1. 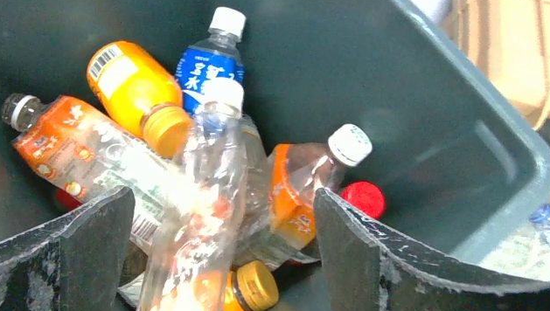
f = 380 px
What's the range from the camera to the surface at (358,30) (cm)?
approximately 26.8 cm

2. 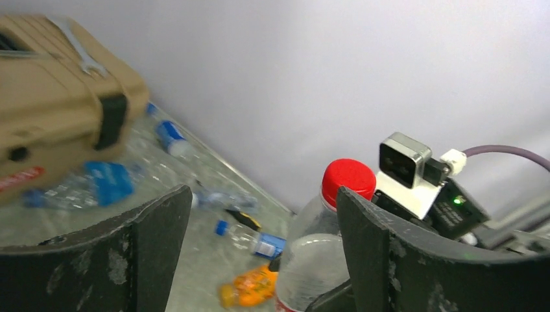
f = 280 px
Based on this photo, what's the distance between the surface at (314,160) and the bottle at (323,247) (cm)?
approximately 51.3 cm

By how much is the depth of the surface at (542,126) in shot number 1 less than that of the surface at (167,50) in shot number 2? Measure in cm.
36.1 cm

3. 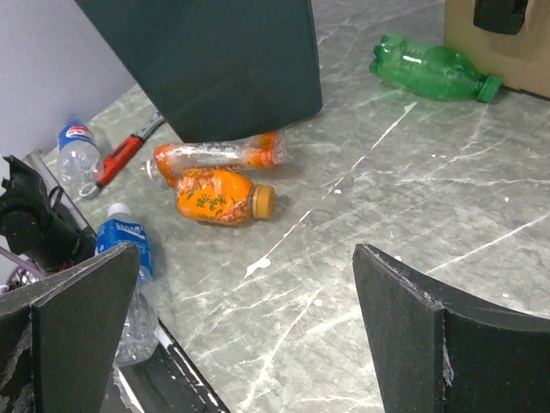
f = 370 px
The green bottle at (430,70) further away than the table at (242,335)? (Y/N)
Y

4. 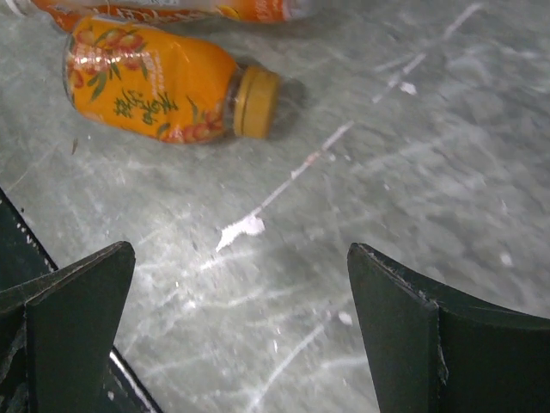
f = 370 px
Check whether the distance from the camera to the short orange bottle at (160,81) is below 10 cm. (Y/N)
N

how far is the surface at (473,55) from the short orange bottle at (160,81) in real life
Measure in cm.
approximately 17.9 cm

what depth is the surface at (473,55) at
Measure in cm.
approximately 22.0 cm

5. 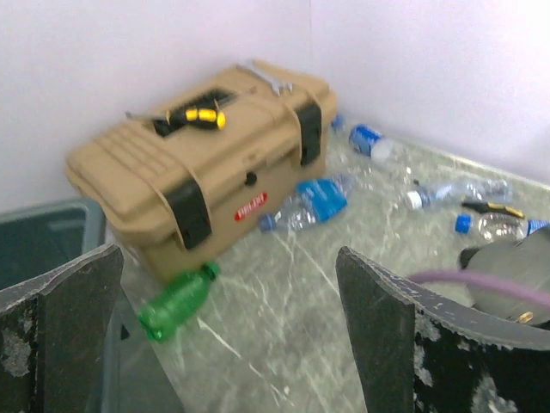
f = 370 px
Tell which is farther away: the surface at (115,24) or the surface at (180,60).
the surface at (180,60)

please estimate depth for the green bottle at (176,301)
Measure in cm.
approximately 55.0 cm

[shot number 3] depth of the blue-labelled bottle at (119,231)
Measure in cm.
approximately 44.1 cm

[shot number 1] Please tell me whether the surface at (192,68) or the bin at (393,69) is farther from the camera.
the surface at (192,68)

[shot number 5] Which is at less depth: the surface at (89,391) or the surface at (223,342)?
the surface at (89,391)

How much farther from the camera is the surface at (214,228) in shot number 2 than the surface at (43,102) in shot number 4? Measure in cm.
35.7 cm

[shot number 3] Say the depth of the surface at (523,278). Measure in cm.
approximately 35.0 cm

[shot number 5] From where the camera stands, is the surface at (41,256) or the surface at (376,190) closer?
the surface at (41,256)

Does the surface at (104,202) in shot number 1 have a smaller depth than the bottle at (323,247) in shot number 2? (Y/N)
Y

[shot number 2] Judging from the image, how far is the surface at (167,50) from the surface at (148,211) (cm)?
approximately 78.4 cm

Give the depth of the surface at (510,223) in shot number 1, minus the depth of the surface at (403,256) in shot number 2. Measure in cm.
11.7 cm

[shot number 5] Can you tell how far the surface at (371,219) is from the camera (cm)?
approximately 70.1 cm

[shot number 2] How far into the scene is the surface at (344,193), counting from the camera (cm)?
approximately 13.2 cm

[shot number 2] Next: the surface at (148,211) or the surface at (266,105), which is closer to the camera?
the surface at (148,211)

